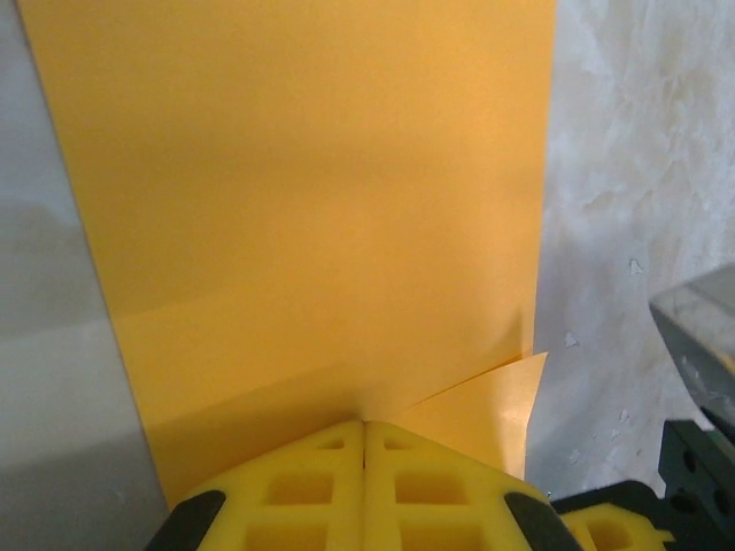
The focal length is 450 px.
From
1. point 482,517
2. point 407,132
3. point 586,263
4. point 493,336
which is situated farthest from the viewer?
point 586,263

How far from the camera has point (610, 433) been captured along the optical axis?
19.6cm

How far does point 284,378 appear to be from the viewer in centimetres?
8.0

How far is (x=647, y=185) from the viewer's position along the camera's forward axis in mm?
171

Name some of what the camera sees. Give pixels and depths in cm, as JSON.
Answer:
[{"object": "table", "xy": [643, 172], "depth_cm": 16.7}]

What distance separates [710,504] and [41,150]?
6.94 inches

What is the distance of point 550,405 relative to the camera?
15.2 cm

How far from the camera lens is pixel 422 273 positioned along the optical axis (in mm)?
98

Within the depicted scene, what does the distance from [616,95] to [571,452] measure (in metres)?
0.129

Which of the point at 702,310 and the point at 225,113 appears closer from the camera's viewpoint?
the point at 225,113

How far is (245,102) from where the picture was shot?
6.6 centimetres

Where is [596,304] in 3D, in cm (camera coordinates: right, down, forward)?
(8.5, 0.9, 16.1)

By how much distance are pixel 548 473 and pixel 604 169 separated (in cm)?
10.8

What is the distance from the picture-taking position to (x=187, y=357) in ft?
0.223

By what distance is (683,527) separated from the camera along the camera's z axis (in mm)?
121

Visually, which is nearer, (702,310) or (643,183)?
(702,310)

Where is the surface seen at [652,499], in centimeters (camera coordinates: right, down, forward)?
(8.5, 6.4, 13.0)
